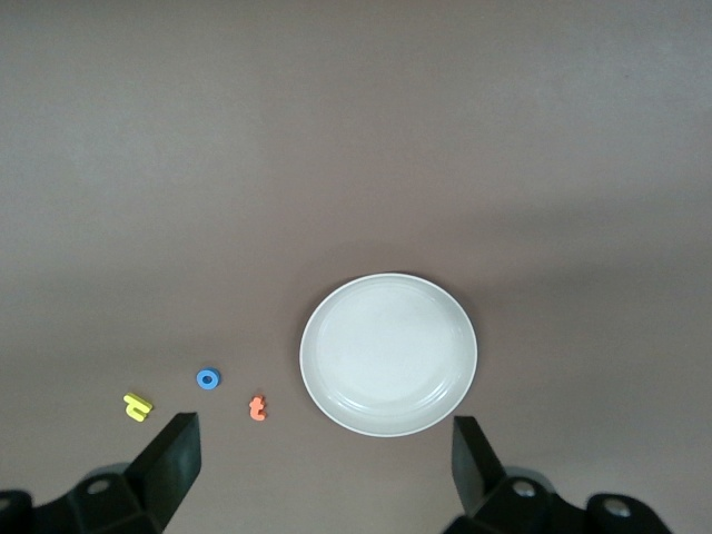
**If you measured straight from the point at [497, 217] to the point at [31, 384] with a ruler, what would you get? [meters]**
Around 0.580 meters

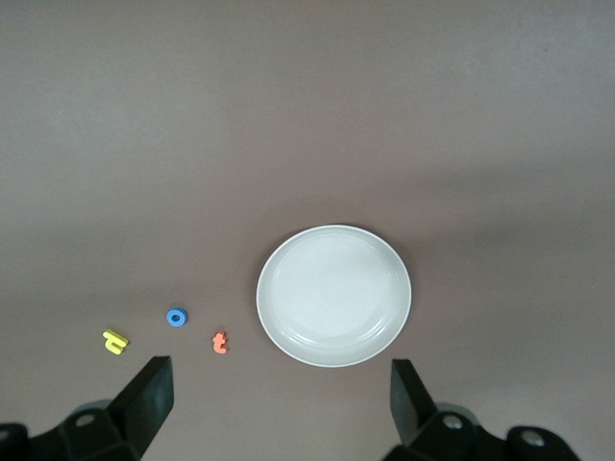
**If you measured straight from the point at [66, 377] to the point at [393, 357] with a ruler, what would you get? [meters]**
Around 0.470 meters

